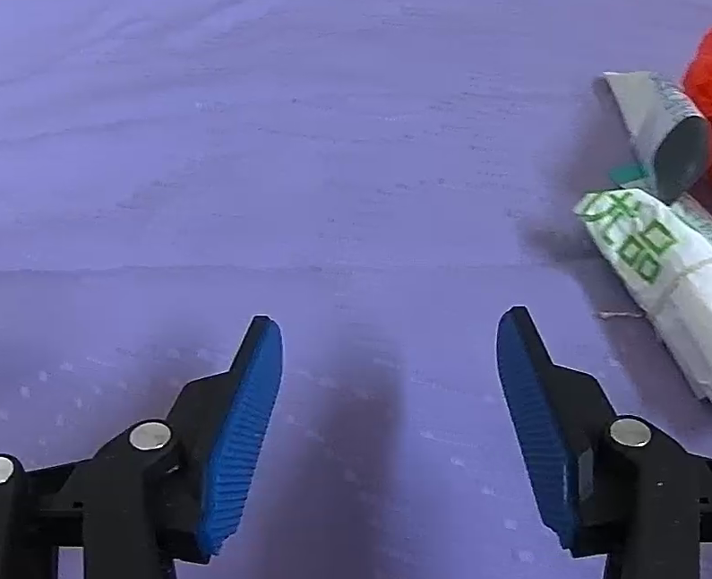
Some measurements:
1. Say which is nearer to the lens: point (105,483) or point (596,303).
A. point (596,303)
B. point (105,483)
B
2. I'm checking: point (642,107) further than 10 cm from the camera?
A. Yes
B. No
A
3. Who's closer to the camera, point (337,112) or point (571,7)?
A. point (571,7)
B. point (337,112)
B
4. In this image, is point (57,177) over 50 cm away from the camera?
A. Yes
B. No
B
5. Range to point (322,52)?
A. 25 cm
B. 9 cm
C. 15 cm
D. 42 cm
A
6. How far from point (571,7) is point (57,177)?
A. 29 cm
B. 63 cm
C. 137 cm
A
